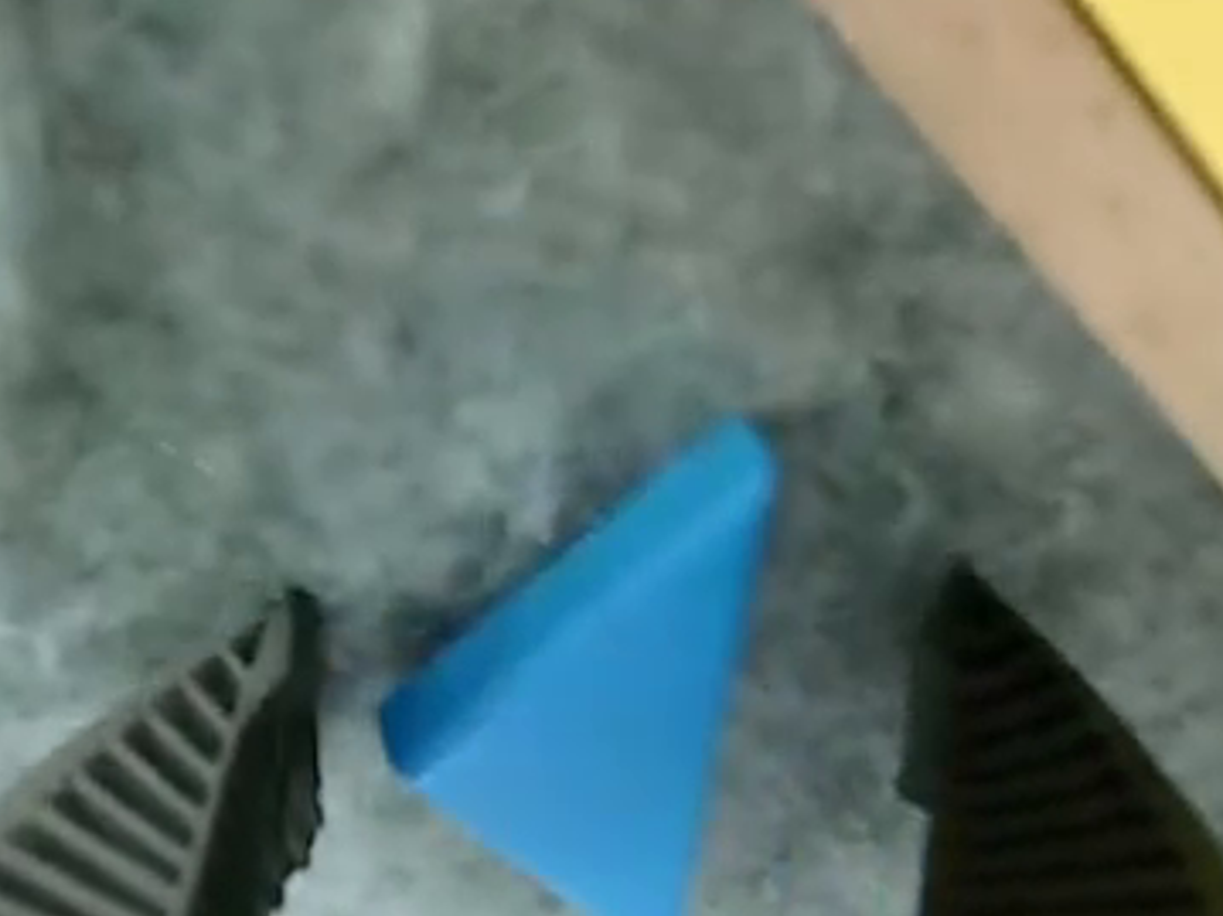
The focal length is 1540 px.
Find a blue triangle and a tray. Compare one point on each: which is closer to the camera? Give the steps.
Blue triangle: pixel (601, 713), depth ≈ 11.6 cm
Tray: pixel (1044, 131), depth ≈ 9.5 cm
Comparison: 9.5 < 11.6
Answer: tray
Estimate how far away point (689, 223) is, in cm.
10.3
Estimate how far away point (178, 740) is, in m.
0.102
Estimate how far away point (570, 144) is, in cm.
9.9
